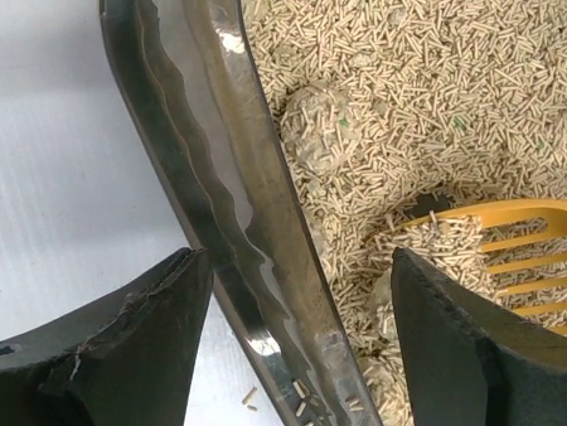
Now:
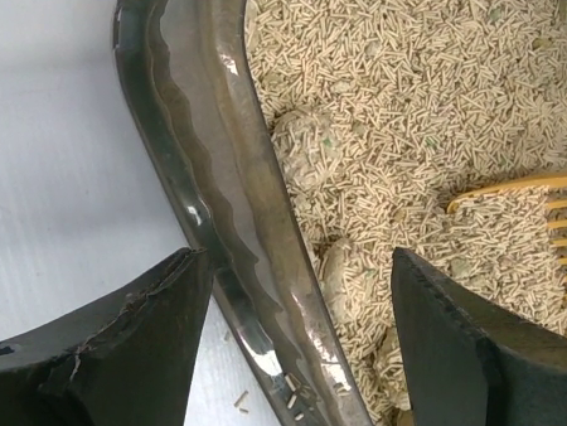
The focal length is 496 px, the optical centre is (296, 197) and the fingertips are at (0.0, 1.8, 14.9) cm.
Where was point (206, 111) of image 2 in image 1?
[198, 88]
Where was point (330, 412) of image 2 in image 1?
[342, 425]
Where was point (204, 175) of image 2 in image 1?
[202, 161]
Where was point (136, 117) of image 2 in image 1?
[125, 94]
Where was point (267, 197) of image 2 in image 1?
[271, 185]
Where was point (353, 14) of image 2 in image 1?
out of view
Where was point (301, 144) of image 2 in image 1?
[315, 124]
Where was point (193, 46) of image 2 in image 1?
[181, 10]
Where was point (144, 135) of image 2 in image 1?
[134, 114]
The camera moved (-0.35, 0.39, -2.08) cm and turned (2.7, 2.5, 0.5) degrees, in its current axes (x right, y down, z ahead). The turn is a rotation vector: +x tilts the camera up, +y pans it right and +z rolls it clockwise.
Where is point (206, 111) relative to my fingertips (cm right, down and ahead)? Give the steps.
Match in image 1: (198, 88)
Lens distortion: small
Corrected for the turn = (198, 88) rotated by (-2.7, -2.5, -0.5) degrees = (175, 112)
Parallax in x = 175 - 206 = -31 px
Pixels from centre = 175 - 296 = -121 px
Depth = (focal length × move right - pixels from centre × move ahead) / parallax = (496 × (-0.35) - (-121) × (-2.08)) / (-31) = (-173.6 - 251.68) / (-31) = -425.28 / (-31) = 13.7 cm
Right of the camera = (x - centre x) × depth / focal length = (206 - 296) × 13.7 / 496 = -2.5 cm
Down from the camera = (y - centre y) × depth / focal length = (111 - 197) × 13.7 / 496 = -2.4 cm
Offset = (right, down, depth) - fingertips = (-2.5, -2.4, 13.7) - (0.0, 1.8, 14.9) = (-2.5, -4.2, -1.2) cm
If I closed now, would that point be between the fingertips? no
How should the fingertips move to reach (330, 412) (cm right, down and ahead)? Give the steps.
Match in image 1: (342, 425)
Lens distortion: small
Corrected for the turn = (342, 425) rotated by (-2.7, -2.5, -0.5) degrees = (323, 453)
Parallax in y = 453 - 412 = 41 px
Pixels from centre = 453 - 197 = 256 px
Depth = (focal length × move down - pixels from centre × move ahead) / parallax = (496 × 0.39 - 256 × (-2.08)) / 41 = (193.44 - (-532.48)) / 41 = 725.92 / 41 = 17.7 cm
Right of the camera = (x - centre x) × depth / focal length = (330 - 296) × 17.7 / 496 = 1.2 cm
Down from the camera = (y - centre y) × depth / focal length = (412 - 197) × 17.7 / 496 = 7.7 cm
Offset = (right, down, depth) - fingertips = (1.2, 7.7, 17.7) - (0.0, 1.8, 14.9) = (1.2, 5.9, 2.8) cm
If I closed now, would that point be between the fingertips? no
